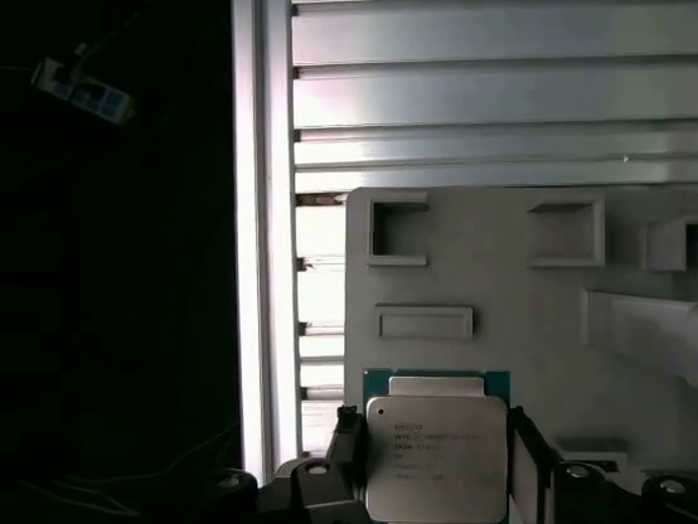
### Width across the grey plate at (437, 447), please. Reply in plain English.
My estimate is 1.6 inches.

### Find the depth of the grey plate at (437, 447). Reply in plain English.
Close to 5.8 inches.

